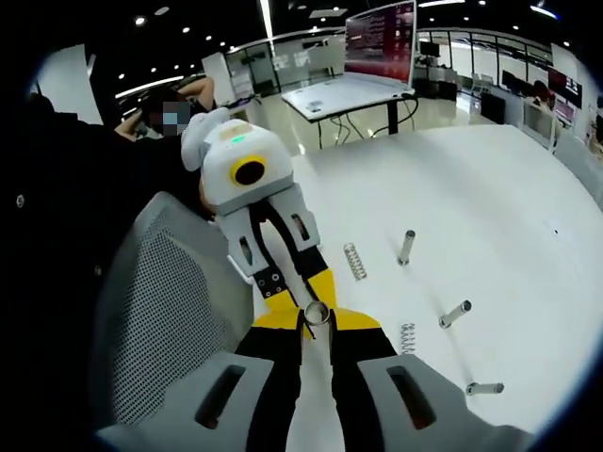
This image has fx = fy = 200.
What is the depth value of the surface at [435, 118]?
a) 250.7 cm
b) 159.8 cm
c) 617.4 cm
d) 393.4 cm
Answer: a)
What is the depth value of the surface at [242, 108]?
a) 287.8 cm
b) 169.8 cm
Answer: b)
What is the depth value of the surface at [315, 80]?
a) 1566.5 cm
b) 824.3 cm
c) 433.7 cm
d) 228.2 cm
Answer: c)
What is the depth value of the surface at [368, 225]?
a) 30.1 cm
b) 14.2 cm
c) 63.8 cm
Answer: a)
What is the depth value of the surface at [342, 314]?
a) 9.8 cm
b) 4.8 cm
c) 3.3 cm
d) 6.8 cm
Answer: a)
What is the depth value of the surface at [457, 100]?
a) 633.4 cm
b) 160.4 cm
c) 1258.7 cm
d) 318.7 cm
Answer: d)
